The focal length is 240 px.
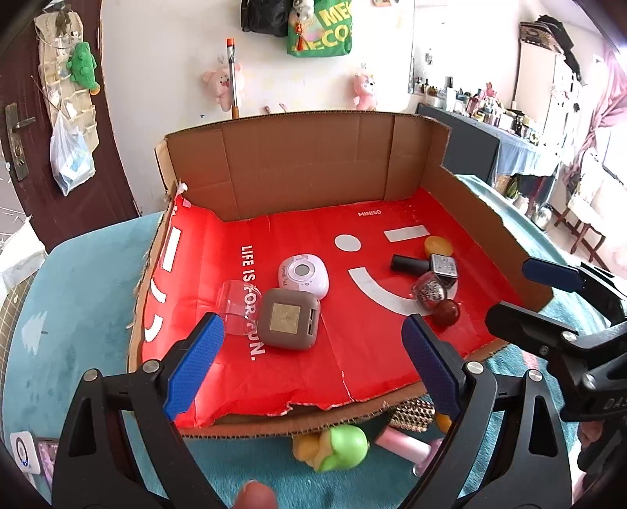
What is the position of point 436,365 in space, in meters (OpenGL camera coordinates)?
(0.047, -0.043, -0.075)

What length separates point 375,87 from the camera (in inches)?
42.61

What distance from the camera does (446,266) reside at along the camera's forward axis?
233mm

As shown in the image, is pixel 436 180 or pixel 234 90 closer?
pixel 436 180

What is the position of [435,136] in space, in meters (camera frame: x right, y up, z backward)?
(0.176, 0.160, -0.283)

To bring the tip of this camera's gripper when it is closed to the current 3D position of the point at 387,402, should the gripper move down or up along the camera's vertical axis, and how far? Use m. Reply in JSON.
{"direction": "down", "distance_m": 0.064}

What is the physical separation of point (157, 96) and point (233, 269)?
1.218 m

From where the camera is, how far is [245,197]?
0.300 meters

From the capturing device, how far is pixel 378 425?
0.144 m

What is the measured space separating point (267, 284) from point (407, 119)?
0.884ft

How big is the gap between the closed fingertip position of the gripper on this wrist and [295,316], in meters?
0.058

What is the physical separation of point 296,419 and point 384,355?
93 millimetres

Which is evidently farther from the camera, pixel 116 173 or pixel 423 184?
pixel 116 173

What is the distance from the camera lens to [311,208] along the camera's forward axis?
13.26 inches

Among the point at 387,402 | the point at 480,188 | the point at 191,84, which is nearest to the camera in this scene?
the point at 387,402

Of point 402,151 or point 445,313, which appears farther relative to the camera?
point 402,151

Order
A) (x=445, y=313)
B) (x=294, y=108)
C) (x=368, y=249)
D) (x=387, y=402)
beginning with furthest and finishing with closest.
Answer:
(x=294, y=108), (x=368, y=249), (x=445, y=313), (x=387, y=402)

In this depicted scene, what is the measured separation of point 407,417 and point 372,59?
5.021 feet

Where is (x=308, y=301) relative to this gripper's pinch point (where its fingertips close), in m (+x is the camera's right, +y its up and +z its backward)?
(-0.002, -0.006, -0.059)

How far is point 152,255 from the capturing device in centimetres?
17.9

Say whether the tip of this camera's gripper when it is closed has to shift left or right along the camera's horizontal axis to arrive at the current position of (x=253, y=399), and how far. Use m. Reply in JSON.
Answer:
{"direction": "left", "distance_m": 0.044}

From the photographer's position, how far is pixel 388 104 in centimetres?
125.6

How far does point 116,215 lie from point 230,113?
796 mm

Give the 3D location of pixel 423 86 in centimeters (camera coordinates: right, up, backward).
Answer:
(73.9, 107.7, -120.1)

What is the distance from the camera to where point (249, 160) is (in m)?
0.268

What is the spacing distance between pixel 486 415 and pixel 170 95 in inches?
55.26

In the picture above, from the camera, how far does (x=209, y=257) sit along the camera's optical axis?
9.79 inches
